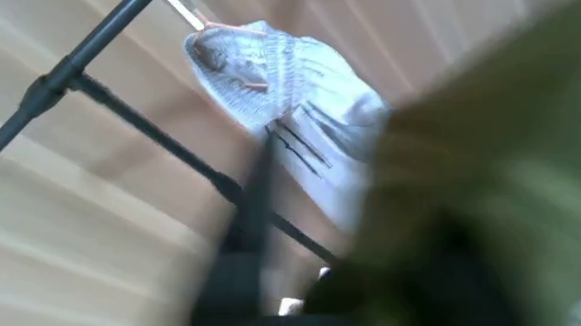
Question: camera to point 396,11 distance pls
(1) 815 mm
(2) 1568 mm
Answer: 1

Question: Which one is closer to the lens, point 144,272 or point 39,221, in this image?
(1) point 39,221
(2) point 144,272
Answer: 1

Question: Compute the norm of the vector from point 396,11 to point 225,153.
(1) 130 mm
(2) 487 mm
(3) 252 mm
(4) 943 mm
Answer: 2

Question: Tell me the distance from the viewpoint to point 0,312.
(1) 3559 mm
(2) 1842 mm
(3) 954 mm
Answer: 3

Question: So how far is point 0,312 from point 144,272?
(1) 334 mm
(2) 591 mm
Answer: 1

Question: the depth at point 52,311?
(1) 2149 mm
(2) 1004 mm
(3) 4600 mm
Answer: 2

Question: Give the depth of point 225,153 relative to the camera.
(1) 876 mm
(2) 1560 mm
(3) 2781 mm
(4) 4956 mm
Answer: 1

